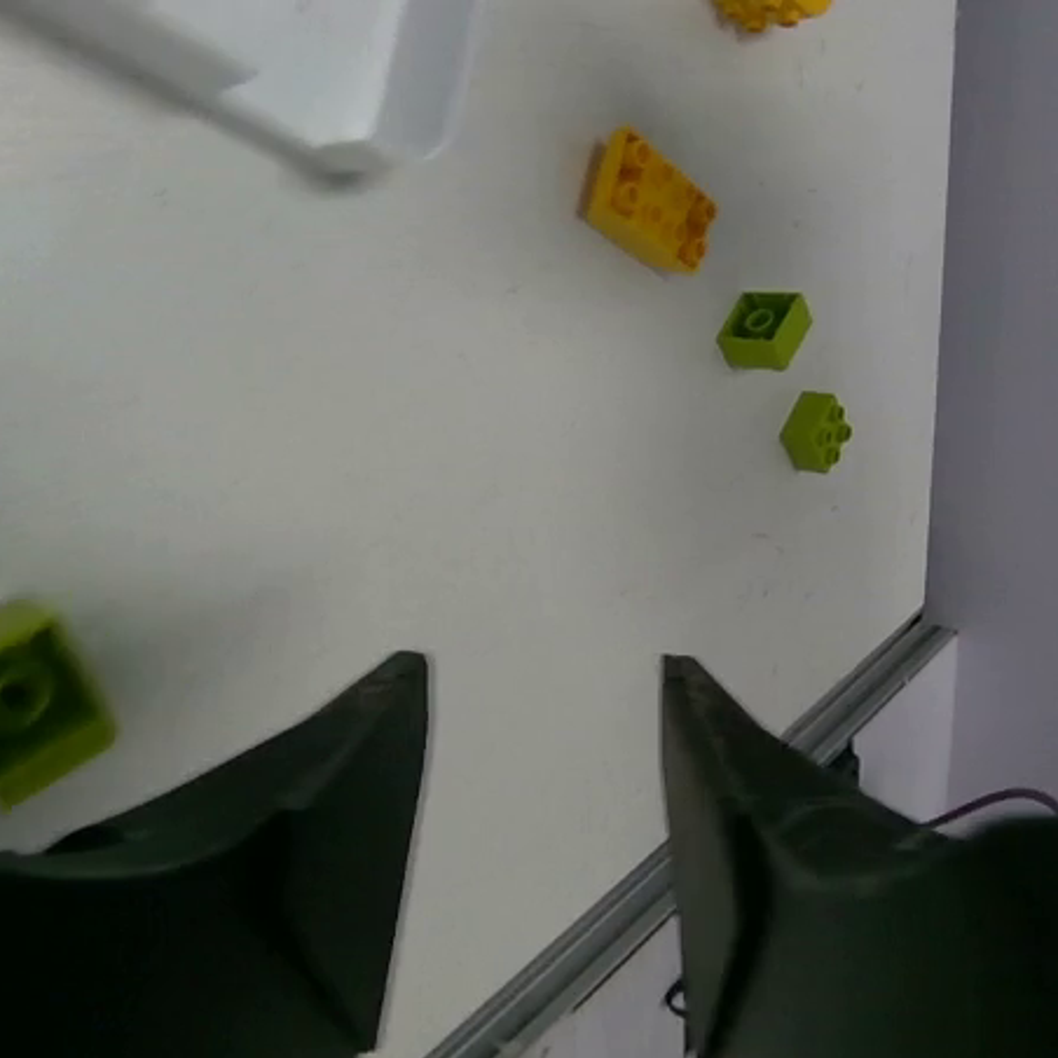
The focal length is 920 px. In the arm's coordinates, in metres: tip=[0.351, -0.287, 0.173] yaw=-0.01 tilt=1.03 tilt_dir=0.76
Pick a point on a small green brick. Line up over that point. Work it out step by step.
Small green brick: pixel (8, 684)
Spot straight below the gripper: (118, 542)
Gap right in the image ≈ -0.036 m
Gap up in the image ≈ -0.026 m
Image right, in the arm's axes = (cos(yaw), sin(yaw)) = (cos(-0.01), sin(-0.01)) = (1.000, -0.010)
Image up, in the arm's axes = (-sin(yaw), cos(yaw)) = (0.010, 1.000)
Move = gap right · image right + gap up · image up = -0.036 · (1.000, -0.010) + (-0.026) · (0.010, 1.000) = (-0.036, -0.026) m
New position = tip + move = (0.351, -0.287) + (-0.036, -0.026) = (0.315, -0.313) m
Distance to move = √((-0.036)² + (-0.026)²) = 0.044 m
Lined up before moving (within 0.02 m)? 0.044 ≥ 0.02, so no
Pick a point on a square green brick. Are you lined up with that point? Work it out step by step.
Square green brick: pixel (818, 431)
Spot straight below the gripper: (118, 542)
Gap right in the image ≈ 0.356 m
Gap up in the image ≈ 0.006 m
Image right, in the arm's axes = (cos(yaw), sin(yaw)) = (cos(-0.01), sin(-0.01)) = (1.000, -0.010)
Image up, in the arm's axes = (-sin(yaw), cos(yaw)) = (0.010, 1.000)
Move = gap right · image right + gap up · image up = 0.356 · (1.000, -0.010) + 0.006 · (0.010, 1.000) = (0.356, 0.002) m
New position = tip + move = (0.351, -0.287) + (0.356, 0.002) = (0.707, -0.285) m
Distance to move = √(0.356² + 0.002²) = 0.356 m
Lined up (within 0.02 m)? 0.356 ≥ 0.02, so no
